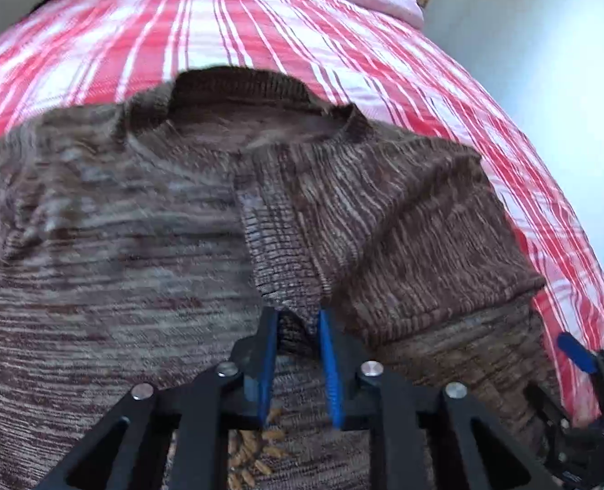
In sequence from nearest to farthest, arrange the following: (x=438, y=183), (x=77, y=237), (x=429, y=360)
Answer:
(x=77, y=237), (x=429, y=360), (x=438, y=183)

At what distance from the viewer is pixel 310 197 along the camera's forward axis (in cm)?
16.0

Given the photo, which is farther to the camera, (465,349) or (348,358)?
(465,349)

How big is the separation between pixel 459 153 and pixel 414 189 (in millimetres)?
89

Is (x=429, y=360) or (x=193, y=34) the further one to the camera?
(x=193, y=34)

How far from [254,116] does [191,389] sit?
183mm

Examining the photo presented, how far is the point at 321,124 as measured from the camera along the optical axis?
7.92 inches

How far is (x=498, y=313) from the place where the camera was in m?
0.160

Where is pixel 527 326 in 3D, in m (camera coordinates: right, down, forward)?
(0.175, 0.063, 0.156)

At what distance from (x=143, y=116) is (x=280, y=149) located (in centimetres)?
9.9

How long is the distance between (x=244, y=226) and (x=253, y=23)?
391 mm

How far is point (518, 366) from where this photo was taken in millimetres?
141

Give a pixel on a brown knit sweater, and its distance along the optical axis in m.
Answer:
[122,254], 0.116 m

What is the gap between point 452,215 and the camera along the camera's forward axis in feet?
0.624

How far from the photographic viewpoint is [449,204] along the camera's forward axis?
19.4 cm

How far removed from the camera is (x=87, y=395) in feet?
0.266

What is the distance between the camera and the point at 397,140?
0.680 feet

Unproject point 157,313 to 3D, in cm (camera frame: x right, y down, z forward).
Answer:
(-6.5, 3.1, 11.2)
